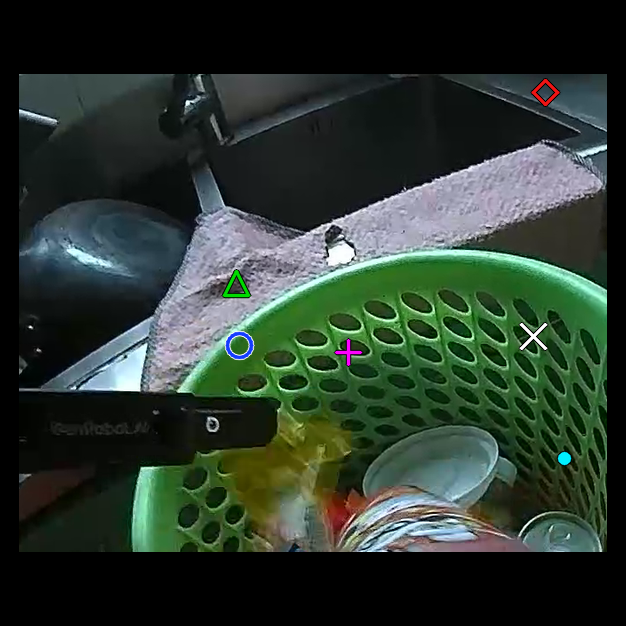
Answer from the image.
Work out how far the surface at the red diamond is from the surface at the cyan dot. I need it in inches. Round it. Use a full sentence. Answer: A straight line from the surface at the red diamond to the surface at the cyan dot would be 18in long.
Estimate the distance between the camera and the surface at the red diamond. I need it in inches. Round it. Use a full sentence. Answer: The depth of the surface at the red diamond is 23in.
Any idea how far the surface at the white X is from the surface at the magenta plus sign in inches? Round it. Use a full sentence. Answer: A string stretched from the surface at the white X to the surface at the magenta plus sign would measure 5in.
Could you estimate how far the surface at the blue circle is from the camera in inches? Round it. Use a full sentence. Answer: The surface at the blue circle lies at roughly 13in from the camera.
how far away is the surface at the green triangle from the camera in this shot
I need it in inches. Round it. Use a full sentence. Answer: The distance between the lens and the surface at the green triangle is 16in.
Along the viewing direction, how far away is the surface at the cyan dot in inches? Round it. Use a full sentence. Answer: The camera sees the surface at the cyan dot at a depth of 13in.
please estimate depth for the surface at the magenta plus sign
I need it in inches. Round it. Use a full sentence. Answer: The surface at the magenta plus sign has a depth from the camera of 14in.
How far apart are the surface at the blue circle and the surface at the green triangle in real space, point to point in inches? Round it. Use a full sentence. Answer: The Euclidean distance from the surface at the blue circle to the surface at the green triangle measures 4in.
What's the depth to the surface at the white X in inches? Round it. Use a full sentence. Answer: The z-distance from the camera to the surface at the white X is 12in.
